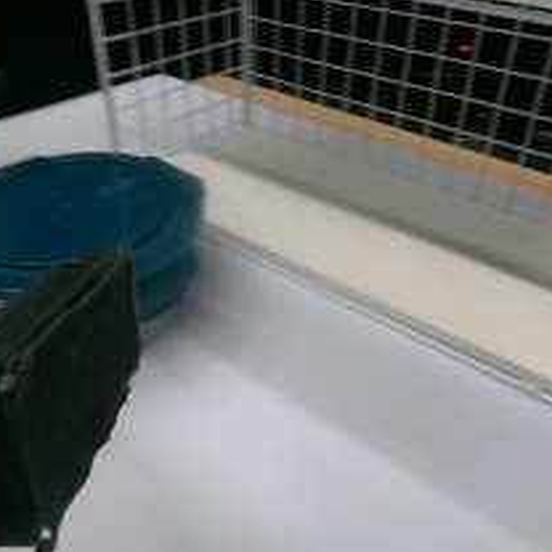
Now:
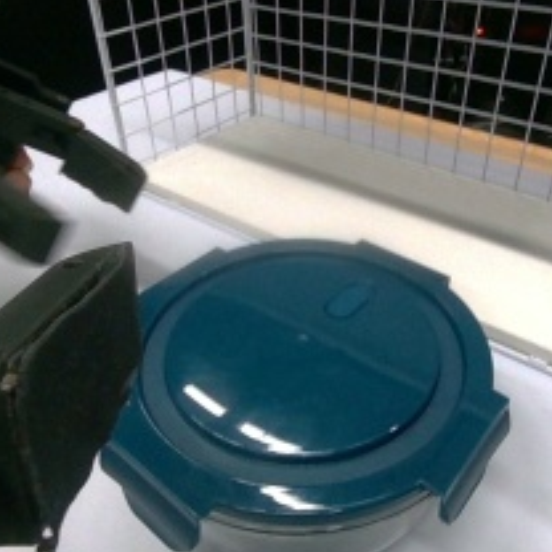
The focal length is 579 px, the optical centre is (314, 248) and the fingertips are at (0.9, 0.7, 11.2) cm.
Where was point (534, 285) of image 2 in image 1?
[525, 309]
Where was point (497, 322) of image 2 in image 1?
[489, 345]
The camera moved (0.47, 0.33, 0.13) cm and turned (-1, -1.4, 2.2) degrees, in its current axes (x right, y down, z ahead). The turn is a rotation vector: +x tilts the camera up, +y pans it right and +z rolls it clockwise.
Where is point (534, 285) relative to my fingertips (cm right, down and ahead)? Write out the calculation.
Same point in image 1: (525, 309)
Lens distortion: small
Corrected for the turn = (525, 309) rotated by (1, 1.4, -2.2) degrees = (543, 291)
Shift in x = 543 − 534 = 9 px, too small to triangulate
Estimated depth ≈ 34.5 cm
Right of the camera = (x − centre x) × depth / focal length = (534 − 314) × 34.5 / 579 = 13.1 cm
Down from the camera = (y − centre y) × depth / focal length = (285 − 248) × 34.5 / 579 = 2.2 cm
Offset = (right, down, depth) − fingertips = (13.1, 2.2, 34.5) − (0.9, 0.7, 11.2) = (12.2, 1.5, 23.3) cm
Is that point where the fingertips would close? no
